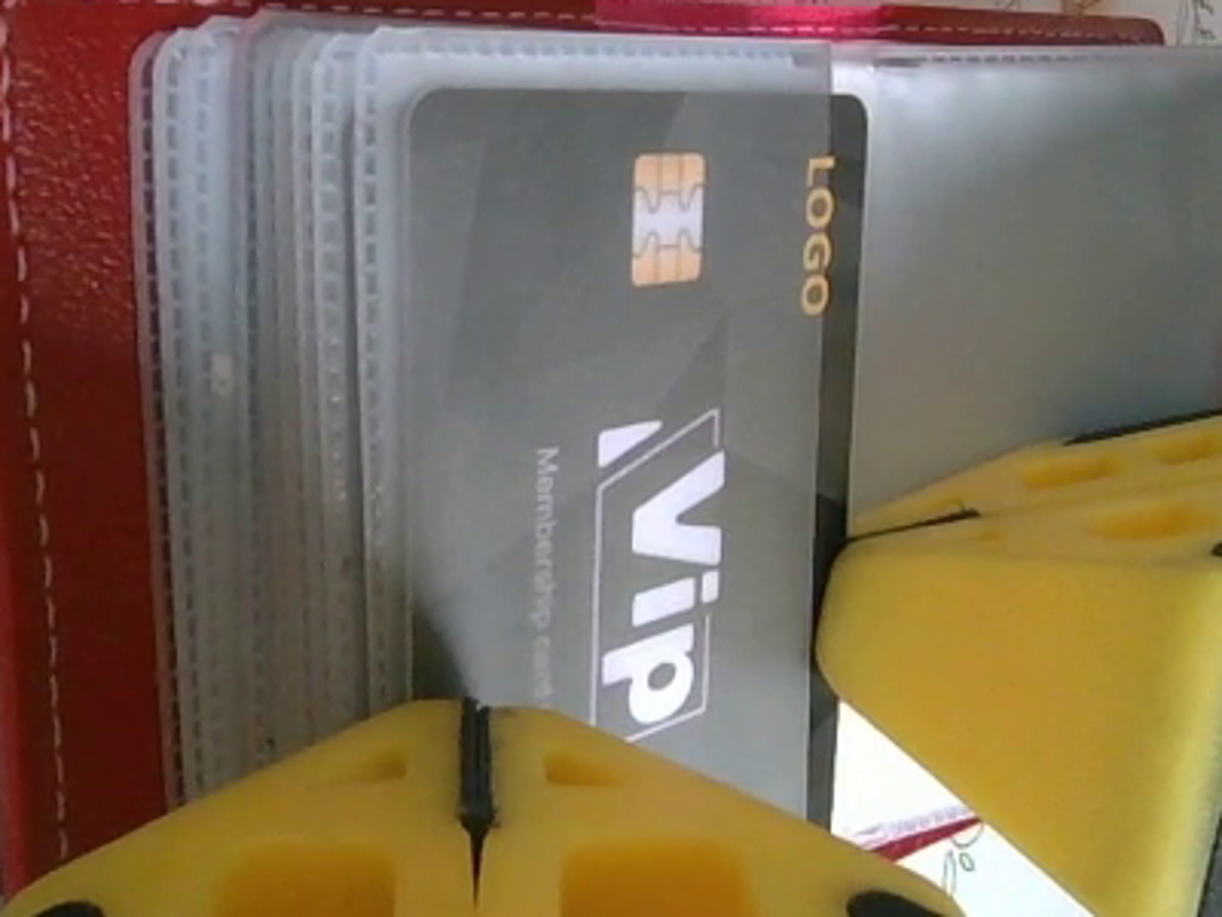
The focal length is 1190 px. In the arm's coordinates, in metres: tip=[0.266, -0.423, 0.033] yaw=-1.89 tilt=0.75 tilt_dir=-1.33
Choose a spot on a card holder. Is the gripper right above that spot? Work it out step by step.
Card holder: pixel (59, 392)
Spot straight below the gripper: (359, 706)
Offset right in the picture ≈ -0.028 m
Offset up in the picture ≈ 0.031 m
Picture right, in the arm's axes = (cos(yaw), sin(yaw)) = (cos(-1.89), sin(-1.89)) = (-0.314, -0.949)
Picture up, in the arm's axes = (-sin(yaw), cos(yaw)) = (0.949, -0.314)
Move = offset right × picture right + offset up × picture up = -0.028 × (-0.314, -0.949) + 0.031 × (0.949, -0.314) = (0.038, 0.017) m
Goal = tip + move = (0.266, -0.423) + (0.038, 0.017) = (0.304, -0.406) m
Distance to move = √(0.038² + 0.017²) = 0.042 m
Lined up (within 0.02 m)? 0.042 ≥ 0.02, so no
